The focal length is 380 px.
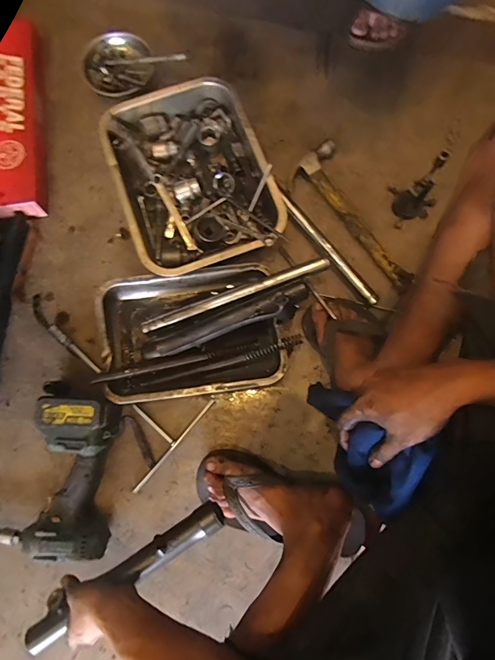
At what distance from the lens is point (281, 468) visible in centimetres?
65.7

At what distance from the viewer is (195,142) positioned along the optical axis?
76.7cm

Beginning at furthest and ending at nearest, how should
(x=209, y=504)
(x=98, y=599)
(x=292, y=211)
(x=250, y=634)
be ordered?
(x=292, y=211)
(x=209, y=504)
(x=98, y=599)
(x=250, y=634)

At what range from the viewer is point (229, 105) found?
0.77 metres

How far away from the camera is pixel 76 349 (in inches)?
27.59

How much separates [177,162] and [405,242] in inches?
18.48

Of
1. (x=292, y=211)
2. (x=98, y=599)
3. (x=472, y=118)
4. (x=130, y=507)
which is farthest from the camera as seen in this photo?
(x=472, y=118)

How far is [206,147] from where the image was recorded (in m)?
0.77

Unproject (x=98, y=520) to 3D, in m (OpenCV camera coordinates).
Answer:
(-0.235, 0.301, 0.606)

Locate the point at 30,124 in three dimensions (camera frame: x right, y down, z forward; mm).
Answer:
(-440, -414, 777)

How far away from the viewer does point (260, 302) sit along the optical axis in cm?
64.7

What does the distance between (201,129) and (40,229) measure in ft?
1.23

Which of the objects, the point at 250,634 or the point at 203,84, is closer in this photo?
the point at 250,634

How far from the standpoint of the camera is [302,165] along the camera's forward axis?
765 millimetres

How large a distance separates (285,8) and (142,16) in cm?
34.0

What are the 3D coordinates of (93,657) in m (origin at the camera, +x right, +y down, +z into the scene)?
(-0.244, 0.520, 0.609)

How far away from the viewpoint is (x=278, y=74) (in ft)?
2.80

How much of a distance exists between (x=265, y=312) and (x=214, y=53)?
24.61 inches

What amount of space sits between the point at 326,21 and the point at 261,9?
15.8cm

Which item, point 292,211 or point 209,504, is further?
point 292,211

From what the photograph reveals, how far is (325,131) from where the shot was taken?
0.81 metres

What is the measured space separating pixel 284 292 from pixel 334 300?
0.378 ft

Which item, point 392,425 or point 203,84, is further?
point 203,84
